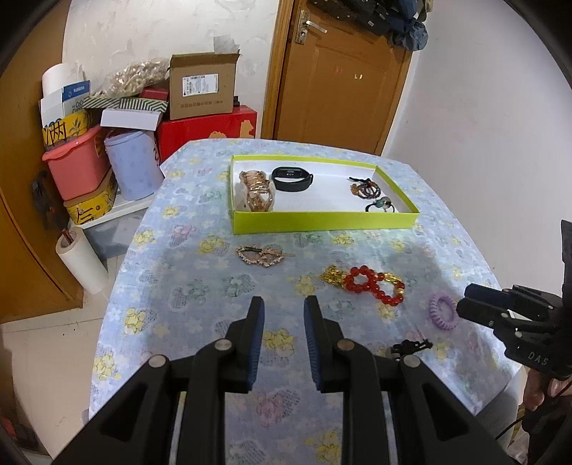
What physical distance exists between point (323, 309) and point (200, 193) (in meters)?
0.233

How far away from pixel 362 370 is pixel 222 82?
0.874m

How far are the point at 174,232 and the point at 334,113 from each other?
112.3cm

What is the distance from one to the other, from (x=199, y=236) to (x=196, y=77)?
683 millimetres

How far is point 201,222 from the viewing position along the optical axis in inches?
10.23

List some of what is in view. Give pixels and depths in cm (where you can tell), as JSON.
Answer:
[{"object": "lime-green tray", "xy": [322, 221], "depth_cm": 26.3}, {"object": "small black clip", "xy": [411, 346], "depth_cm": 16.6}, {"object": "double-heart hair clip", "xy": [263, 256], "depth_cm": 23.5}, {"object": "black fitness band", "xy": [293, 179]}, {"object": "purple coil hair tie", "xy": [443, 311]}, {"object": "pink tub", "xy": [77, 168]}]

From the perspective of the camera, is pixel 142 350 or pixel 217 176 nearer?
pixel 142 350

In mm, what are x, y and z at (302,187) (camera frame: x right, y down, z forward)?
(30, -88, 328)

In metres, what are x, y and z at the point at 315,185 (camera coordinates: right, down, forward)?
(0.054, -0.100, 0.352)

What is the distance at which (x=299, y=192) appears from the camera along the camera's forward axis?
1.077 feet

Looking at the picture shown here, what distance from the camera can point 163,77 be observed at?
0.477 metres

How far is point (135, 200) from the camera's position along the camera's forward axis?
67.3 cm

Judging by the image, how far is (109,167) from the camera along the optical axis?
0.627 meters

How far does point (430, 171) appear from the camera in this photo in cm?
113.2

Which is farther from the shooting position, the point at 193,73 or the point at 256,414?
the point at 193,73

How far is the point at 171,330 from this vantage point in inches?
6.42

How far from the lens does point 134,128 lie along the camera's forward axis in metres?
0.511

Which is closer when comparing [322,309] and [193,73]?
[322,309]
